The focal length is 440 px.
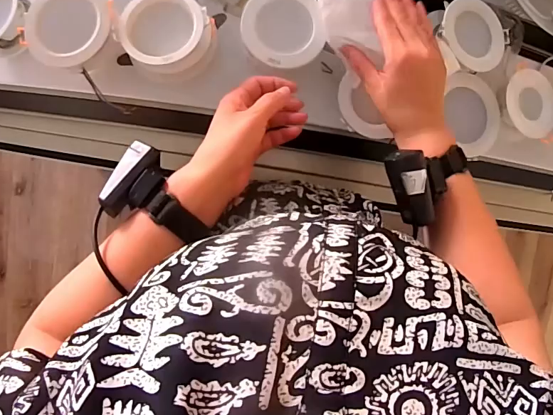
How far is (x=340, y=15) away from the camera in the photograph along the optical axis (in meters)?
0.42

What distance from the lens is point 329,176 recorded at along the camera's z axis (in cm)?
80.4

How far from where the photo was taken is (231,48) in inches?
18.99

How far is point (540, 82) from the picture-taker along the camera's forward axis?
478 mm

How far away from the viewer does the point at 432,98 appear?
0.40 meters

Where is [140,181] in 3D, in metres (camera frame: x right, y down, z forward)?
(-0.116, -0.021, 0.361)

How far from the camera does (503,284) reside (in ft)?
1.17

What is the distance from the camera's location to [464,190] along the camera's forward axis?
390 mm

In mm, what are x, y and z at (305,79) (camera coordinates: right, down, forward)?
(36, -156, 520)

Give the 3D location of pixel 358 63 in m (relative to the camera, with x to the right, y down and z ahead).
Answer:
(0.084, -0.146, 0.425)

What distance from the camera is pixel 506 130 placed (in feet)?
1.66

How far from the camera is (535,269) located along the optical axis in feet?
5.11
